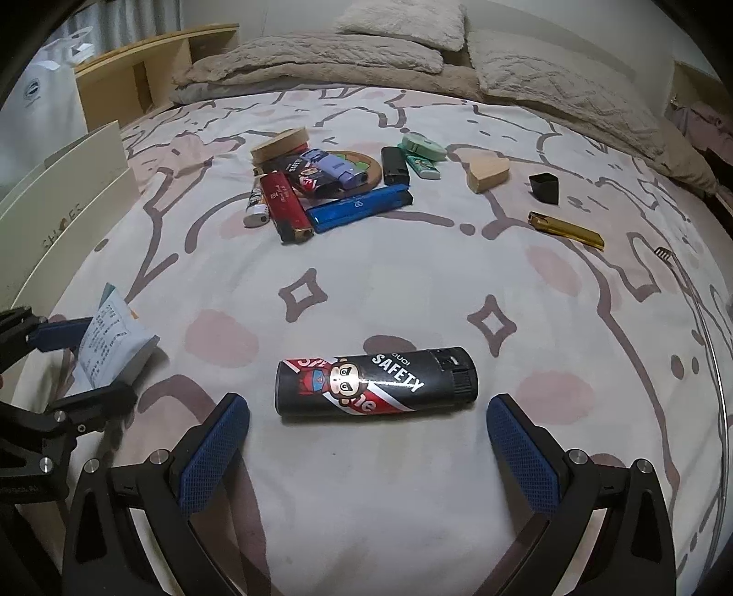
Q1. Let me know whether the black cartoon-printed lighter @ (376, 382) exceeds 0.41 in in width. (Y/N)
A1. Y

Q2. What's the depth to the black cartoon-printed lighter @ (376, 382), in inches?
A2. It's roughly 4.1 in from the lens.

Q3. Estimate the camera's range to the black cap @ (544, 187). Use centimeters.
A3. I'd say 21.5 cm.

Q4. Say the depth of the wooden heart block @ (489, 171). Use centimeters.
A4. The depth is 22.3 cm.

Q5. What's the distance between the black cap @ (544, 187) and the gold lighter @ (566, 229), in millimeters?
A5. That's roughly 62 mm.

